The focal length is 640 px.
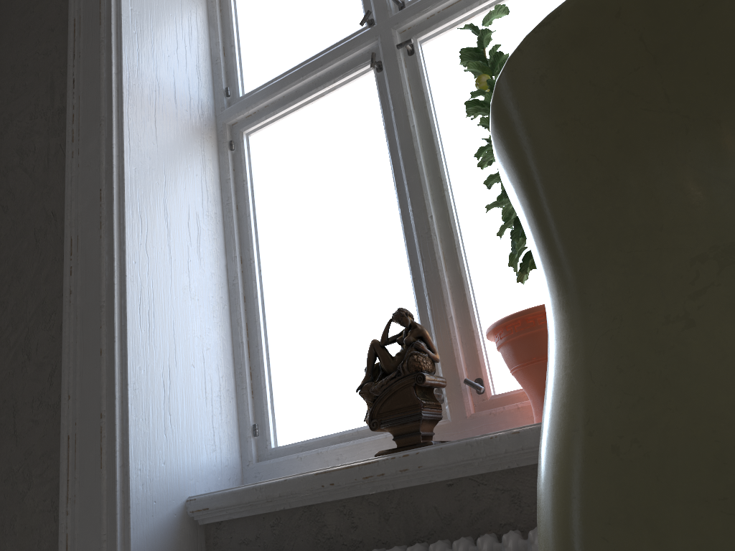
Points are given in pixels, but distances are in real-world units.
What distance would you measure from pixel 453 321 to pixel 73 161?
1.18m

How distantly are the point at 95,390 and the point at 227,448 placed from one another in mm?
384

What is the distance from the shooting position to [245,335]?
6.22ft

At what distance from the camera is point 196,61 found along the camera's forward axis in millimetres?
2156

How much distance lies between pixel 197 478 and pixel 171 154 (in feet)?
3.09

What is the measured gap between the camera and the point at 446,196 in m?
1.66

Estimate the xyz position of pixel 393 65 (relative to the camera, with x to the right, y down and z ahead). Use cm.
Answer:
(0, -60, 181)

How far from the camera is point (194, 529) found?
61.8 inches

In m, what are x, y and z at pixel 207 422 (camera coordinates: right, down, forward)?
(-0.50, 0.40, 1.71)

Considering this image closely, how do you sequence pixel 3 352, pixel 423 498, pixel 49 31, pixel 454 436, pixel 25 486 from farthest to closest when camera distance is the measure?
pixel 49 31 > pixel 3 352 > pixel 25 486 > pixel 454 436 > pixel 423 498

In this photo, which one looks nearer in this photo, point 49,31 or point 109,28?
point 109,28

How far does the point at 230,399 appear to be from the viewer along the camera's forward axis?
71.2 inches

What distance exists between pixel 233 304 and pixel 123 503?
25.9 inches

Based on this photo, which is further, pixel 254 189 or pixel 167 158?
pixel 254 189

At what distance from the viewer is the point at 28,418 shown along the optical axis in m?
1.71

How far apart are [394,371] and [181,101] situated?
1188 mm

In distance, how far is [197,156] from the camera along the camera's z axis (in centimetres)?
201

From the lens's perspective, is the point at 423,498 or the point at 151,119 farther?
the point at 151,119

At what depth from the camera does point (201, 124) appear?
2076 millimetres

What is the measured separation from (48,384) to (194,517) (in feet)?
1.78

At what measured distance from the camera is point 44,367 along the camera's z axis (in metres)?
1.72

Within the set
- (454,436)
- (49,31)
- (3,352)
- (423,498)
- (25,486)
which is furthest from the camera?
(49,31)

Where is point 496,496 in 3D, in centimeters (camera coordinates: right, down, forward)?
(20, 43, 124)
